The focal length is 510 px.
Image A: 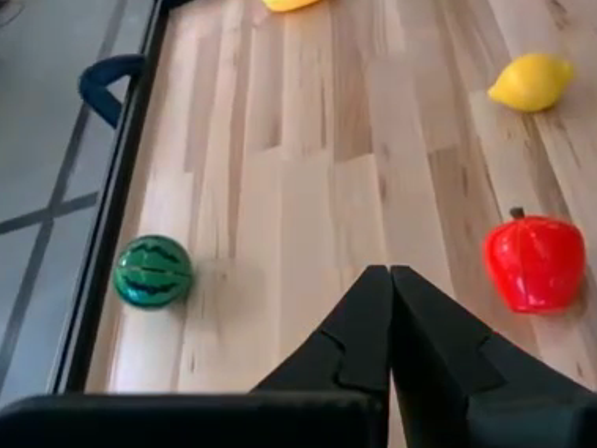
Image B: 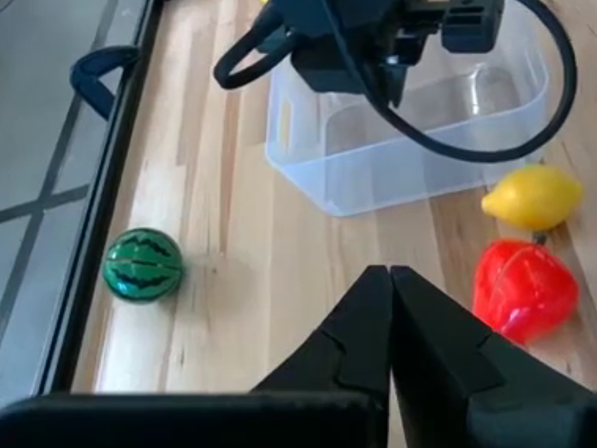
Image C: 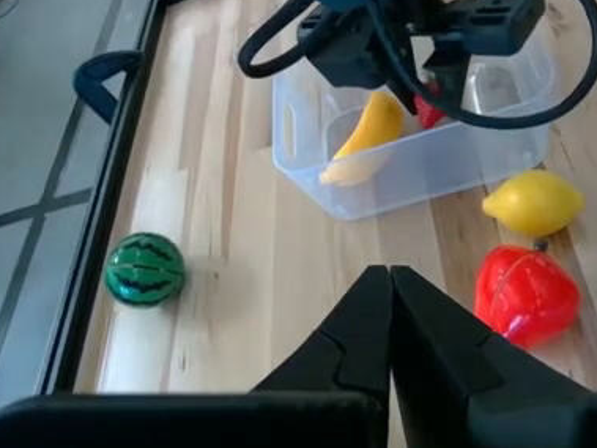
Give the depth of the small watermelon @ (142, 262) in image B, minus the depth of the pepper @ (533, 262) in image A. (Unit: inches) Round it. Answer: 4
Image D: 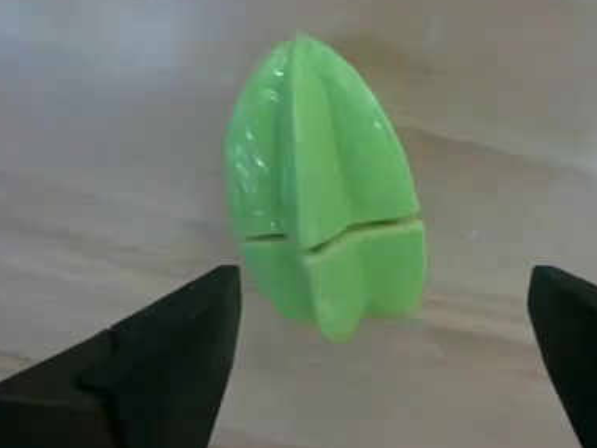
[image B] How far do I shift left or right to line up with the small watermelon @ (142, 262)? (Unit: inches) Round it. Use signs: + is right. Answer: -7
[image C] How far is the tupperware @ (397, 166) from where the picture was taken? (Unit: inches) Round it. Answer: 14
